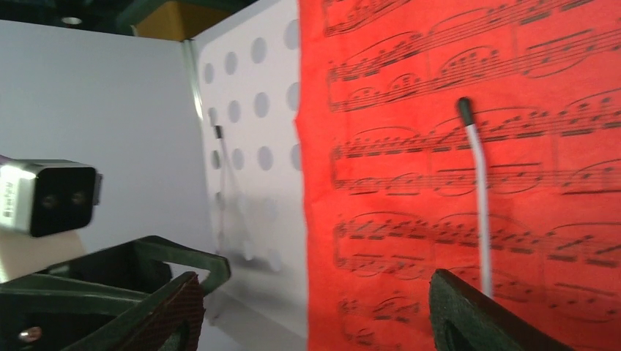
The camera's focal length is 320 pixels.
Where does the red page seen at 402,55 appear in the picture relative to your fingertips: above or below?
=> above
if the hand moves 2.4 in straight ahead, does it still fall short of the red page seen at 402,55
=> yep
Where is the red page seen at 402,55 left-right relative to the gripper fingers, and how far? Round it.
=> right: 4 cm
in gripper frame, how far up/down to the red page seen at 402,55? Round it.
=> up: 6 cm
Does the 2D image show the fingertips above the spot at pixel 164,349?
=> yep
